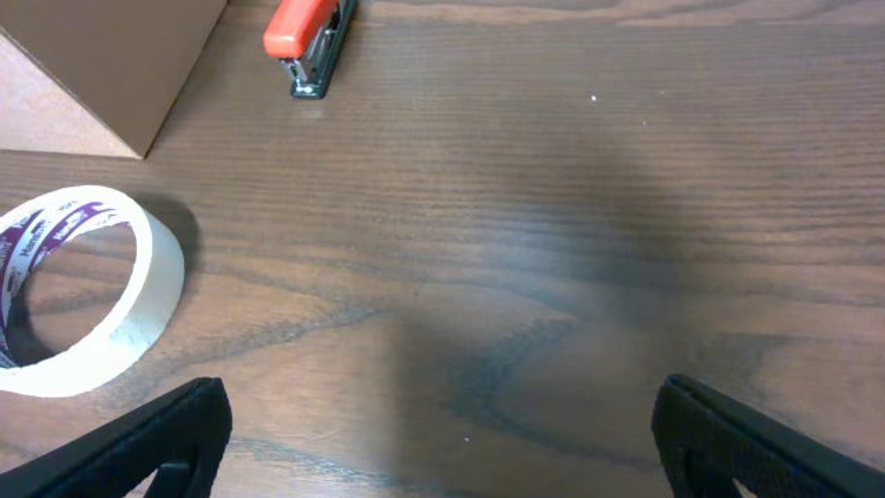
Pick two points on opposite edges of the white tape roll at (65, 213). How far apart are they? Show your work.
True size ~ 9.0 cm
Opposite edges: (91, 187), (91, 389)
Size in pixels = 389 - 187 = 202 px
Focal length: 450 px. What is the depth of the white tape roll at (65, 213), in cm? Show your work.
Depth = focal length * true size / size in pixels = 450 * 9.0 / 202 = 20.0 cm
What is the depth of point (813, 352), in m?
0.169
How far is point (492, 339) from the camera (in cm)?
18.2
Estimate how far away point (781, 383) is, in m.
0.165
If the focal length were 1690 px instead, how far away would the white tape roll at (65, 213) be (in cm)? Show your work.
Depth = focal length * true size / size in pixels = 1690 * 9.0 / 202 = 75.3 cm
